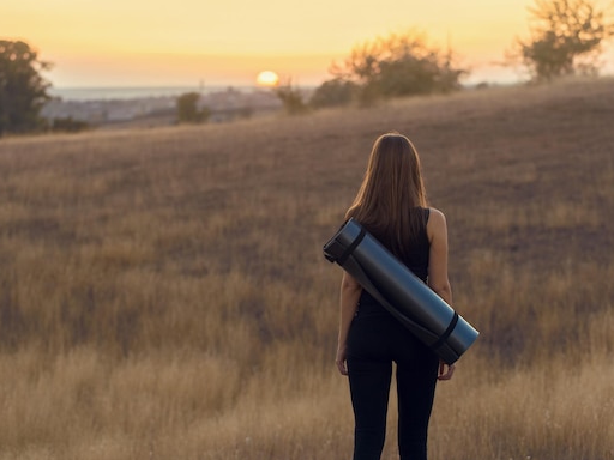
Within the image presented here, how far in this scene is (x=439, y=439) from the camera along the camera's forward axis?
676 centimetres

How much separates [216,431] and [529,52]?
40713mm

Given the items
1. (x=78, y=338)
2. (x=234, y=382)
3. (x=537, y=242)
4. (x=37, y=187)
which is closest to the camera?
(x=234, y=382)

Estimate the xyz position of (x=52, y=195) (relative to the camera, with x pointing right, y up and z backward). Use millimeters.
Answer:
(-4860, 652, -19189)

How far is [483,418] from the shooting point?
720 centimetres

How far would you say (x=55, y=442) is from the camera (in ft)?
27.7

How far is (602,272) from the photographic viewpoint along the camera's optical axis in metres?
13.6

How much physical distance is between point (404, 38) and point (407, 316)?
143 feet

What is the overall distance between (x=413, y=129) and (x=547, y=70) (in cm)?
2299

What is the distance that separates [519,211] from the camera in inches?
660

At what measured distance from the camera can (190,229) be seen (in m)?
16.7

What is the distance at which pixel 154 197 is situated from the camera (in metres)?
19.1

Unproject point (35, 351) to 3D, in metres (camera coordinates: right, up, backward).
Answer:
(-3.29, -1.47, -12.19)

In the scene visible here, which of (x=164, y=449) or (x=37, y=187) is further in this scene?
(x=37, y=187)

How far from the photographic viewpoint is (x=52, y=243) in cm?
1584

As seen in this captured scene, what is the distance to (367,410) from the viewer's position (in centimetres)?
441

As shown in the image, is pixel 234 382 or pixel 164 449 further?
pixel 234 382

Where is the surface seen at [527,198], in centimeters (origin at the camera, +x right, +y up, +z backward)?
(385, 56, -1753)

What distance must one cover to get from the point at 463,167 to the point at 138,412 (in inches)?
476

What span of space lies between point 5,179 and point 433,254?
57.8 ft

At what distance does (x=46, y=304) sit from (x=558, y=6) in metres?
36.6

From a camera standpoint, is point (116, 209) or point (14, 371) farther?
point (116, 209)

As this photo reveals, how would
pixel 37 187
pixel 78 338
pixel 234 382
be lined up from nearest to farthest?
pixel 234 382 < pixel 78 338 < pixel 37 187
